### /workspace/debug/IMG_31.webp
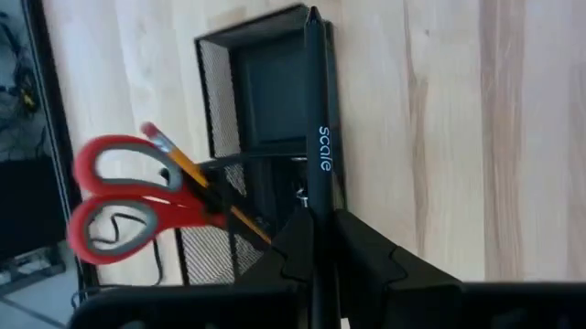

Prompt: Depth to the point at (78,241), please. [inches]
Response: Somewhere near 5.8 inches.

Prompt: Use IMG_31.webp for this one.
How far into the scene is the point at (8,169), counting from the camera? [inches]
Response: 70.4 inches from the camera.

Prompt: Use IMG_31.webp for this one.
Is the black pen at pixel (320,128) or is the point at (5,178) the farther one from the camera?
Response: The point at (5,178) is the more distant one.

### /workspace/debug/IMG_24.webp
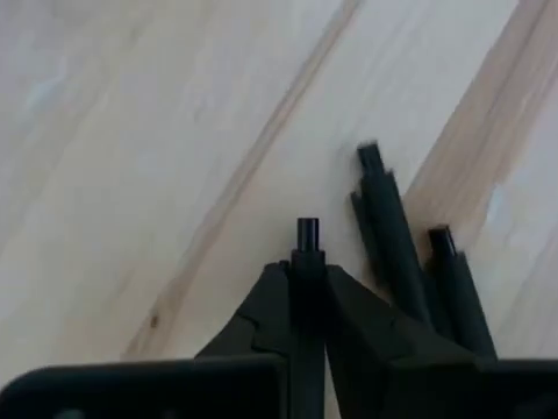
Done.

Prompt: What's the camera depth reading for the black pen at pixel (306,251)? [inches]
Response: Looks like 4.0 inches.

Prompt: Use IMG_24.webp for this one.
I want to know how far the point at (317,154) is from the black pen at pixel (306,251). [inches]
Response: 1.1 inches or so.

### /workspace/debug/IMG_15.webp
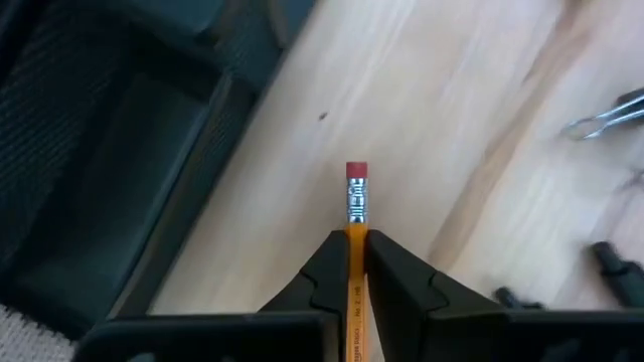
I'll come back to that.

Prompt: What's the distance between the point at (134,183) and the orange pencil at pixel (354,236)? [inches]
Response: Roughly 3.1 inches in a straight line.

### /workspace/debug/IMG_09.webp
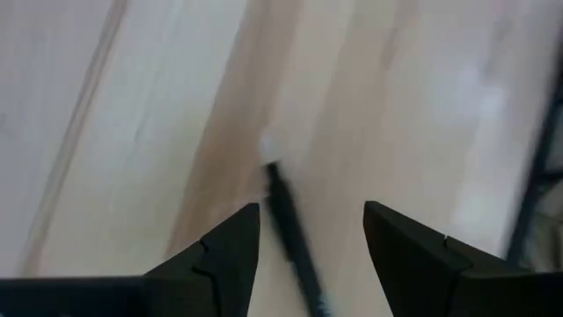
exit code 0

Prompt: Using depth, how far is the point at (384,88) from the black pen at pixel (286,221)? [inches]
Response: Roughly 3.1 inches in a straight line.

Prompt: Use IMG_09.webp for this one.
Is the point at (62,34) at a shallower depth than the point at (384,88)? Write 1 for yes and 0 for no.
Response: 1

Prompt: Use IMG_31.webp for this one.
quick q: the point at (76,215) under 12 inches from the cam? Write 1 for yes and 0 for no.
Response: 1

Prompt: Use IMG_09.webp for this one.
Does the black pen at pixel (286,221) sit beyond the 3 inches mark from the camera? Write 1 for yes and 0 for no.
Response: 1

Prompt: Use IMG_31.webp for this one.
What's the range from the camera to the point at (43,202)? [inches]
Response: That's 75.5 inches.

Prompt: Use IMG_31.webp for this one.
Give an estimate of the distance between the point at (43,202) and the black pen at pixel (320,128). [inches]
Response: ~97.1 inches

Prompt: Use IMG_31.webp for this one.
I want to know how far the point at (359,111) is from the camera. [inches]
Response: About 9.4 inches from the camera.

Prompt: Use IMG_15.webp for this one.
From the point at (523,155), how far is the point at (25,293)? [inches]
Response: My estimate is 7.2 inches.

